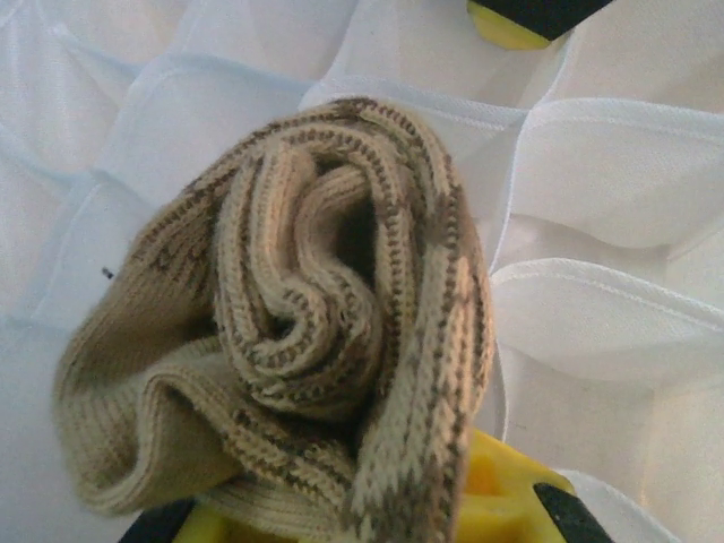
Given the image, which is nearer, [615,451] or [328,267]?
[328,267]

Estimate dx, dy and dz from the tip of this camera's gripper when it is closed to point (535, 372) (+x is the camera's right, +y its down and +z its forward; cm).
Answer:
(7.6, 1.1, 10.1)

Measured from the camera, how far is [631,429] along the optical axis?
0.592ft

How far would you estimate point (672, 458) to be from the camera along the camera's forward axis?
174 mm

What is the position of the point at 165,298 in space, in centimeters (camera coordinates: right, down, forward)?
(-3.1, 0.4, 6.9)

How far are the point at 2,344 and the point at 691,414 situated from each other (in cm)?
33.4

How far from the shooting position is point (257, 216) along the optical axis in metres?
0.062

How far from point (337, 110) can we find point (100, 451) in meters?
0.061

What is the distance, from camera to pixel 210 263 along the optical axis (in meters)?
0.069

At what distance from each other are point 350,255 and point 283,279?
1.4 cm

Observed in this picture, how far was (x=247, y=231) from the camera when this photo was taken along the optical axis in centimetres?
6.4

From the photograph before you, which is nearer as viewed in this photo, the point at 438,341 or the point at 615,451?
the point at 438,341

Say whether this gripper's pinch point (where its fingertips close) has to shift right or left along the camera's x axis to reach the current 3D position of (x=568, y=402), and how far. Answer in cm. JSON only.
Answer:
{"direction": "right", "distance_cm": 8.8}

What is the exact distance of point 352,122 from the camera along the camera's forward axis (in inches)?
2.71

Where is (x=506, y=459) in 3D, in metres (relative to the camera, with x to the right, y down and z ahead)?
(0.022, 0.029, 0.068)

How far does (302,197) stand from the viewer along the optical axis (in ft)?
0.217

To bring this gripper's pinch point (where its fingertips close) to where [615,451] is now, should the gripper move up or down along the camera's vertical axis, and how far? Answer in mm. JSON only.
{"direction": "down", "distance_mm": 40}

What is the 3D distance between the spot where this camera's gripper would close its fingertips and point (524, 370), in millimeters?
125

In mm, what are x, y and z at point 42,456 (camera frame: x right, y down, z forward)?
(-160, 93, 218)

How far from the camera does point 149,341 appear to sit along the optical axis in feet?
0.227

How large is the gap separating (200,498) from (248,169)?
46mm

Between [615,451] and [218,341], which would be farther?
[615,451]

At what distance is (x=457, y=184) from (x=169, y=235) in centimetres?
4.4

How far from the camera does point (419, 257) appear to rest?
0.062 meters

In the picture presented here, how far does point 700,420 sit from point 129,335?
211 millimetres
